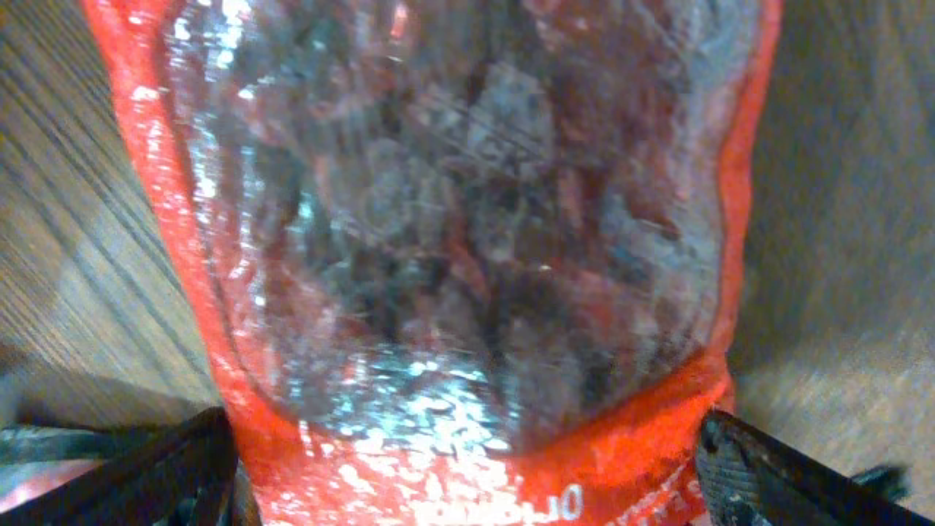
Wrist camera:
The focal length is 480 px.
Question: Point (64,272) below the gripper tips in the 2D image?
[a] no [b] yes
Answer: a

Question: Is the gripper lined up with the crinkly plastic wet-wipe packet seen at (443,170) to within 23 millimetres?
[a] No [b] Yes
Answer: a

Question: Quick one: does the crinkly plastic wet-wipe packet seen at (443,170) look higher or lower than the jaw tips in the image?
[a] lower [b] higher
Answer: b

